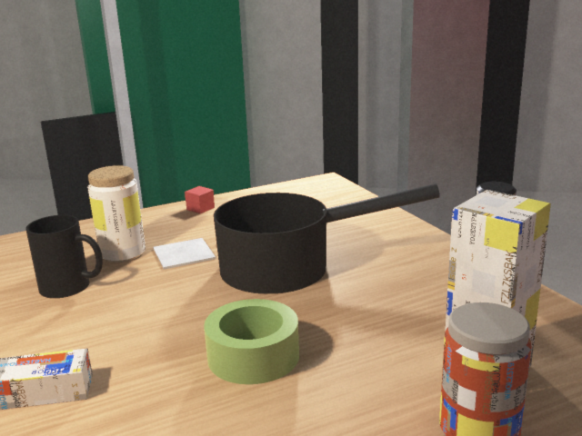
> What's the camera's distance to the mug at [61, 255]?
Its depth is about 0.909m.
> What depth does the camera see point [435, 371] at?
Roughly 0.736m from the viewpoint.
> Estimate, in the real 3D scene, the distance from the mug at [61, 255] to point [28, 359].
Somewhere around 0.219m.
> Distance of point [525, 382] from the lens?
Roughly 0.594m from the viewpoint.
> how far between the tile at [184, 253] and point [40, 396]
Approximately 0.389m.
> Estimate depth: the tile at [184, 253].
Its depth is about 1.048m.
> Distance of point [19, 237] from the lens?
1.149m from the camera.
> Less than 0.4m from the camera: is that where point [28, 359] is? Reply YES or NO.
NO
